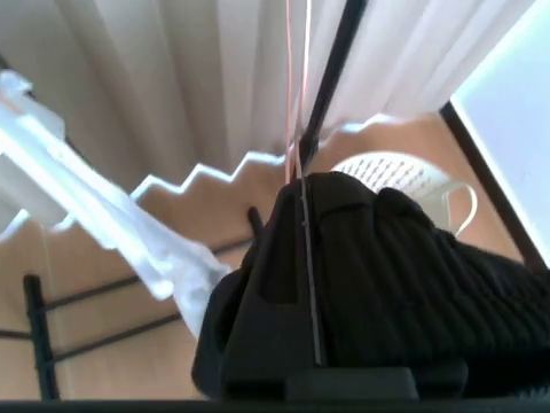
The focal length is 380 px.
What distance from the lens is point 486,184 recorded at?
154.4 cm

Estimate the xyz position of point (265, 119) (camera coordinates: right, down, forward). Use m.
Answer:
(-0.032, -0.296, 1.290)

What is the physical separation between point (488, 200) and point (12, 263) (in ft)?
5.96

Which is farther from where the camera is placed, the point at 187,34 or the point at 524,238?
the point at 524,238

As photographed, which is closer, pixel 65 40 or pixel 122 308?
pixel 65 40

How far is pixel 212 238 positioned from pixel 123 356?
473mm

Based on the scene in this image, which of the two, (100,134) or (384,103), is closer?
(100,134)

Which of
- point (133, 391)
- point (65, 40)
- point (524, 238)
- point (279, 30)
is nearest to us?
point (65, 40)

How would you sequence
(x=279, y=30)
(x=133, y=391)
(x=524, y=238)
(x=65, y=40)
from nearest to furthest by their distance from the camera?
(x=65, y=40), (x=279, y=30), (x=133, y=391), (x=524, y=238)

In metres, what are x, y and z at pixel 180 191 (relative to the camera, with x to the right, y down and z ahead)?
(-0.356, -0.059, 1.442)

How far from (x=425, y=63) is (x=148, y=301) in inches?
48.93

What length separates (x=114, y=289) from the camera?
1283 millimetres

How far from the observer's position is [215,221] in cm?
140.2

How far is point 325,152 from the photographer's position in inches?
61.70

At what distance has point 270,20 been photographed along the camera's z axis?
2.972 ft

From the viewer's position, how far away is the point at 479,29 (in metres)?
1.18

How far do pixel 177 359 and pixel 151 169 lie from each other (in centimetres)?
63.0

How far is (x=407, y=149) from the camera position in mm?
1614

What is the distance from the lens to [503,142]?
4.632 feet

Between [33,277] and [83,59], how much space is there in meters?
0.81

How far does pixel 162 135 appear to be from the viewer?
1106mm

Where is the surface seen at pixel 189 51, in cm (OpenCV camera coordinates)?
(-20.1, -36.8, 89.8)

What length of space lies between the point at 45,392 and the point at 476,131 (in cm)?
178.9
